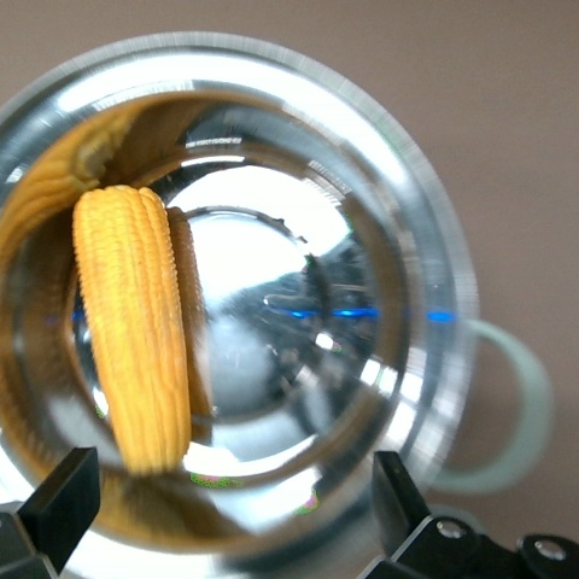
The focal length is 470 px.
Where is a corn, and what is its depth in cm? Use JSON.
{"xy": [130, 339], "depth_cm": 23.2}
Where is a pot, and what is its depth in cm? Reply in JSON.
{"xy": [425, 217], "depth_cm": 18.1}
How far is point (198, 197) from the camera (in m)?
0.298
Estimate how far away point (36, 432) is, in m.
0.234
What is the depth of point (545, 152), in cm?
30.2
